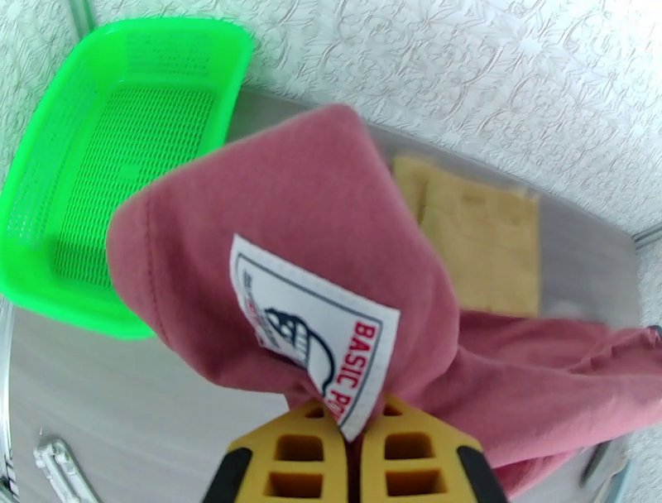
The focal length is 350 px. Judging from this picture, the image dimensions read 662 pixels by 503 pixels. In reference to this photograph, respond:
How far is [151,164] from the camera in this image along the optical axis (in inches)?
14.22

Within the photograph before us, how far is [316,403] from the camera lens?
3.14 inches

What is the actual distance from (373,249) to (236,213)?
0.096 feet

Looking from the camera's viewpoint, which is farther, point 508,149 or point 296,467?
point 508,149

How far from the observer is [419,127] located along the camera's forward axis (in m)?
0.487

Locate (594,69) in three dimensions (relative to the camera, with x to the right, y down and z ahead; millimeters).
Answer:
(317, -220, 298)

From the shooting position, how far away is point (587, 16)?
0.774 feet

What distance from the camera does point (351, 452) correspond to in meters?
0.063

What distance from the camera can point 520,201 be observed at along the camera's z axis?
50.3cm

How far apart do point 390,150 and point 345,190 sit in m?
0.426

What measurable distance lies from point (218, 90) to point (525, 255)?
49.4 centimetres

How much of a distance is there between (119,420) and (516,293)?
522 mm

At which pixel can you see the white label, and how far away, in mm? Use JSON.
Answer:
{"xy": [319, 331], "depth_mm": 61}

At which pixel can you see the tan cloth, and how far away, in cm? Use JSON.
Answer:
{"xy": [480, 240], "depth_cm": 44.0}

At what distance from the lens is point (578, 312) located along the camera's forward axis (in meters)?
0.485

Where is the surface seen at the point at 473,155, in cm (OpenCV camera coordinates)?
(21.0, -14.2, 51.8)

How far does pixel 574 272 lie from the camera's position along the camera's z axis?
1.675 ft

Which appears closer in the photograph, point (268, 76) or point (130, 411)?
point (130, 411)

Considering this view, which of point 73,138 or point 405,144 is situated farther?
point 405,144
